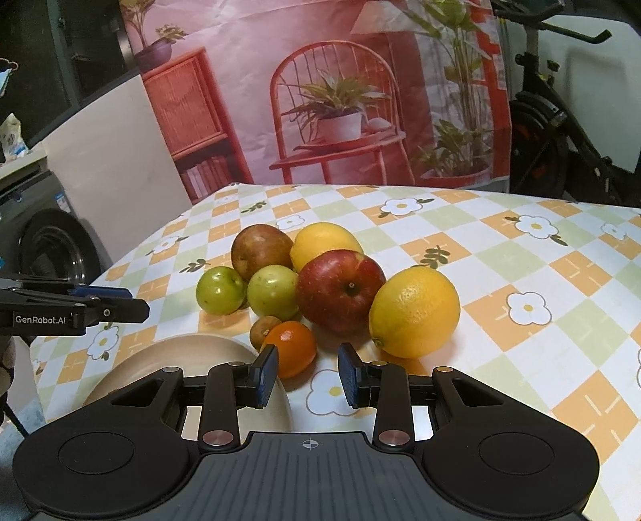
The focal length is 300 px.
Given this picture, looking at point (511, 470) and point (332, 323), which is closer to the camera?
point (511, 470)

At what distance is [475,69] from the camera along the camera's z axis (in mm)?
745

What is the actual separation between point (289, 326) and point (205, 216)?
419 millimetres

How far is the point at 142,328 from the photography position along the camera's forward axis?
30.6cm

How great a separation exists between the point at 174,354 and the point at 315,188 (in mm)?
380

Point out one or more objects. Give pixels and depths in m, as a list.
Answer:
- plate [192, 357]: 0.226 m

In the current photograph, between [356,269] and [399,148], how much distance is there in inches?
34.10

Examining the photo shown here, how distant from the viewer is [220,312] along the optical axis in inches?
10.67

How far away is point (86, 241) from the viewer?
105.3 cm

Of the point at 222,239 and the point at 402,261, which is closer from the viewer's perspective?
the point at 402,261

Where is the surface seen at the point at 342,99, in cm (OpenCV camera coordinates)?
(10.9, -54.8, 79.0)

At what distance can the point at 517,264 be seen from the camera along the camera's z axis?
0.756 feet

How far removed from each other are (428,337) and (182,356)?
0.19 metres

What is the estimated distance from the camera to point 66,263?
100.6 cm

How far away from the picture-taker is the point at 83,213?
1073 millimetres

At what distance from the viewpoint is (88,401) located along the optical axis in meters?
0.19

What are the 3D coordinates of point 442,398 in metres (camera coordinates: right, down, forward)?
(0.038, 0.033, 0.074)

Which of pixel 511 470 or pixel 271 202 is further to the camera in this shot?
pixel 271 202
